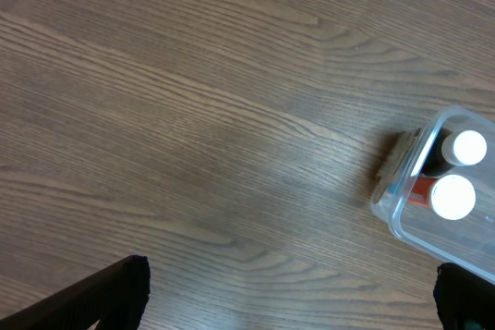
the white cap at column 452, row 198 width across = 35 millimeters
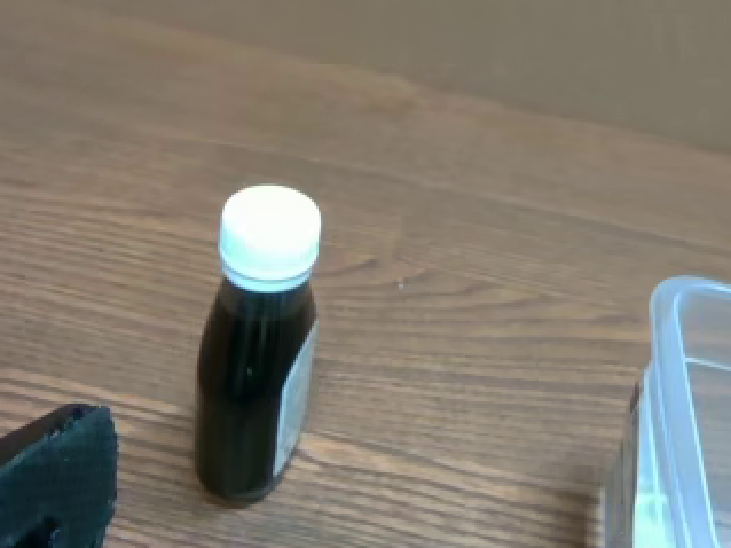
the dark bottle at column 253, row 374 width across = 34 millimeters
